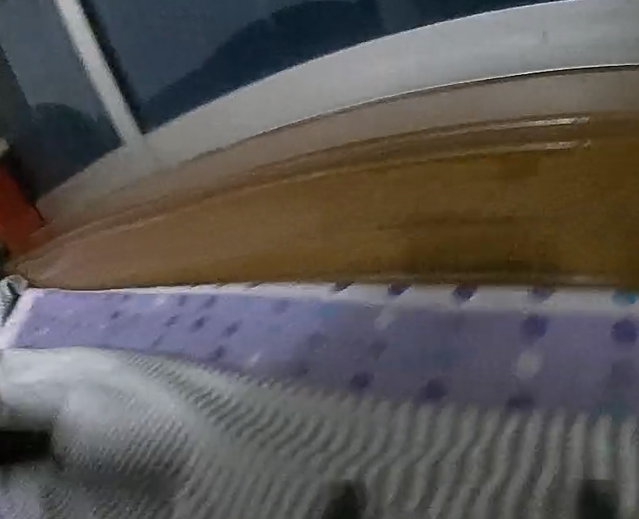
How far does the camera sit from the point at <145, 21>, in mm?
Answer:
Somewhere near 483 mm.
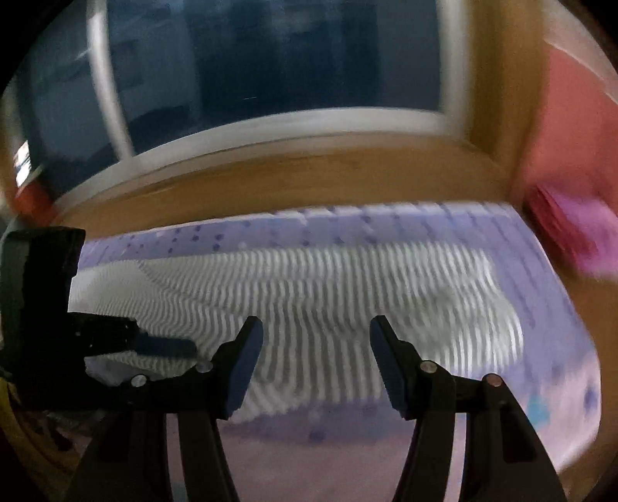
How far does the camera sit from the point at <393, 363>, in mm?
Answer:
Somewhere near 83 mm.
